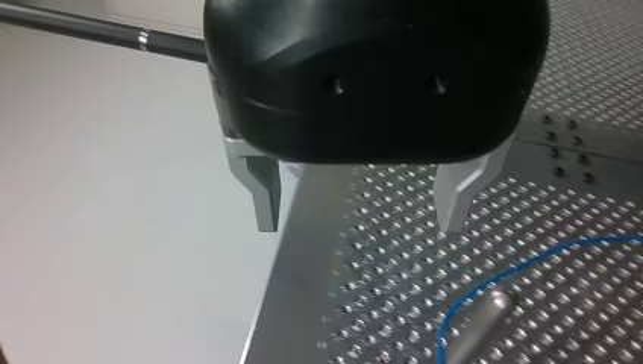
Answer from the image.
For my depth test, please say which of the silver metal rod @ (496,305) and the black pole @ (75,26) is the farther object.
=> It would be the black pole.
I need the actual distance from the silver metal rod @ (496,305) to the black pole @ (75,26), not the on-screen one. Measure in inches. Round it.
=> Straight line: 25 inches.
